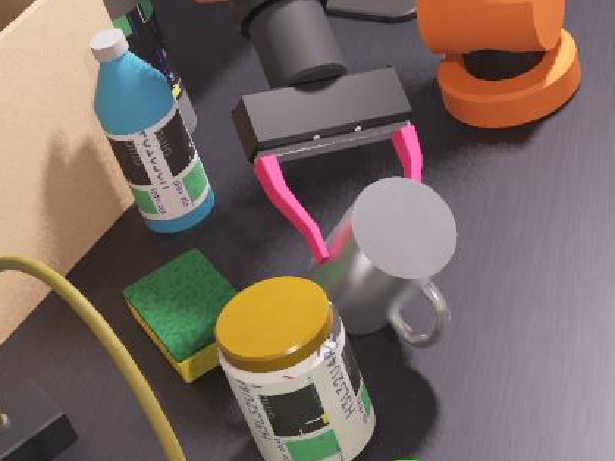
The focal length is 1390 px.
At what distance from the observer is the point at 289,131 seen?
100.7cm

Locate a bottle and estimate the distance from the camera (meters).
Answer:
[148, 137], 1.179 meters

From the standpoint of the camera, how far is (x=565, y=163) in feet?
3.817

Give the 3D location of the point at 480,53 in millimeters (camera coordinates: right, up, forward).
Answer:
(148, 151, 1206)

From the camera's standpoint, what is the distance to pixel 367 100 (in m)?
1.036

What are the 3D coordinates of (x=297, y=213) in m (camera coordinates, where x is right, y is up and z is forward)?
(-0.007, 0.012, 0.991)

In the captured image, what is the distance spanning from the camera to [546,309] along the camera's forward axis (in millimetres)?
1041

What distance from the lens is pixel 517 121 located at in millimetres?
1213

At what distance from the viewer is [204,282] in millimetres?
1129

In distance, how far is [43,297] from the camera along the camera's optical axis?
1221mm

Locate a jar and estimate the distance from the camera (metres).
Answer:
(294, 376), 0.911 metres

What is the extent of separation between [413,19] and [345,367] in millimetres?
558

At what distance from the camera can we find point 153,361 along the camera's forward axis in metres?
1.117
